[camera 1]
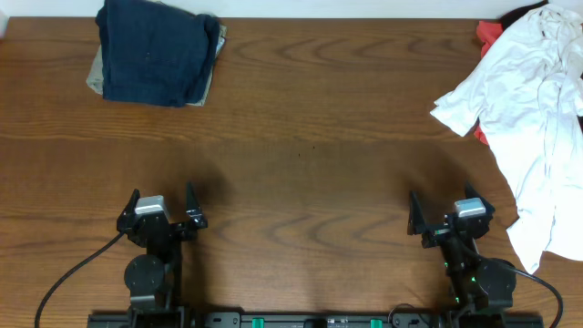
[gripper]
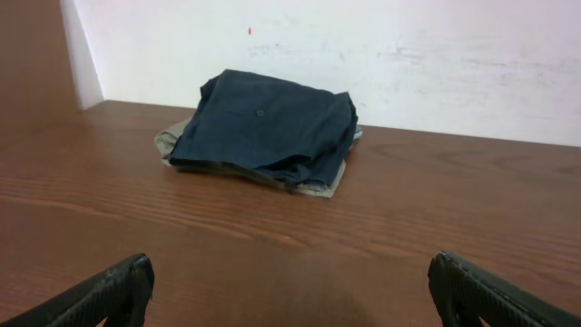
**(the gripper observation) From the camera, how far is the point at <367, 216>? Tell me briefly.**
14.6 inches or so.

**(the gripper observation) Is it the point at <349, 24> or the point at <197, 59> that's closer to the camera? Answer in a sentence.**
The closer one is the point at <349, 24>.

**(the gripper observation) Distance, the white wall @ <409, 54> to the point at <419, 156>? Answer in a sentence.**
They're about 7.3 inches apart.

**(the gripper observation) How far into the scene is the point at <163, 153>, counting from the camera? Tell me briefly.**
Maybe 17.2 inches.

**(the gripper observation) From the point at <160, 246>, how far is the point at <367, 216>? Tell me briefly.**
Roughly 9.6 inches in a straight line.

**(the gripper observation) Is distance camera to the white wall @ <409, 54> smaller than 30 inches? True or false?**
True

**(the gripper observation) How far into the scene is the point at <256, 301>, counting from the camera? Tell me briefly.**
About 10.6 inches from the camera.

